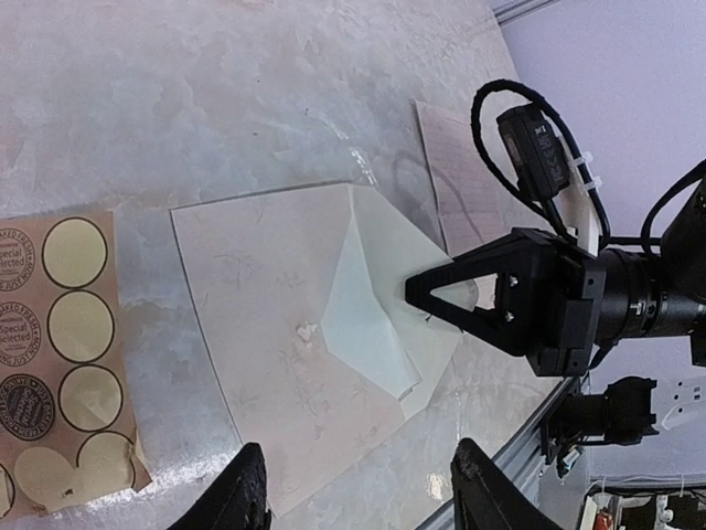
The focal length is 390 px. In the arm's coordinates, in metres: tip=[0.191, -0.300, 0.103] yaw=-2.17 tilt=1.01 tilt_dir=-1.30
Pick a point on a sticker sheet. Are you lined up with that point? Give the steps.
Sticker sheet: pixel (66, 331)
Spot straight below the gripper: (207, 418)
Offset right in the picture ≈ -0.065 m
Offset up in the picture ≈ 0.033 m
Picture right, in the arm's axes = (cos(yaw), sin(yaw)) = (cos(-2.17), sin(-2.17)) = (-0.564, -0.826)
Picture up, in the arm's axes = (-sin(yaw), cos(yaw)) = (0.826, -0.564)
Move = offset right · picture right + offset up · picture up = -0.065 · (-0.564, -0.826) + 0.033 · (0.826, -0.564) = (0.064, 0.035) m
Target = tip + move = (0.191, -0.300) + (0.064, 0.035) = (0.255, -0.265) m
Length of the move = √(0.064² + 0.035²) = 0.073 m
Lined up (within 0.02 m)? 0.073 ≥ 0.02, so no
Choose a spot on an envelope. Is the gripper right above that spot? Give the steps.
Envelope: pixel (266, 298)
Spot straight below the gripper: (207, 418)
Offset right in the picture ≈ 0.030 m
Offset up in the picture ≈ 0.058 m
Picture right, in the arm's axes = (cos(yaw), sin(yaw)) = (cos(-2.17), sin(-2.17)) = (-0.564, -0.826)
Picture up, in the arm's axes = (-sin(yaw), cos(yaw)) = (0.826, -0.564)
Move = offset right · picture right + offset up · picture up = 0.030 · (-0.564, -0.826) + 0.058 · (0.826, -0.564) = (0.031, -0.057) m
Target = tip + move = (0.191, -0.300) + (0.031, -0.057) = (0.222, -0.357) m
Length of the move = √(0.031² + (-0.057)²) = 0.065 m
Lined up (within 0.02 m)? 0.065 ≥ 0.02, so no
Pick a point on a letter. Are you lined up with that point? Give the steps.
Letter: pixel (458, 166)
Spot straight below the gripper: (207, 418)
Offset right in the picture ≈ 0.232 m
Offset up in the picture ≈ 0.206 m
Picture right, in the arm's axes = (cos(yaw), sin(yaw)) = (cos(-2.17), sin(-2.17)) = (-0.564, -0.826)
Picture up, in the arm's axes = (-sin(yaw), cos(yaw)) = (0.826, -0.564)
Move = offset right · picture right + offset up · picture up = 0.232 · (-0.564, -0.826) + 0.206 · (0.826, -0.564) = (0.039, -0.308) m
Target = tip + move = (0.191, -0.300) + (0.039, -0.308) = (0.230, -0.608) m
Length of the move = √(0.039² + (-0.308)²) = 0.310 m
Lined up (within 0.02 m)? 0.310 ≥ 0.02, so no
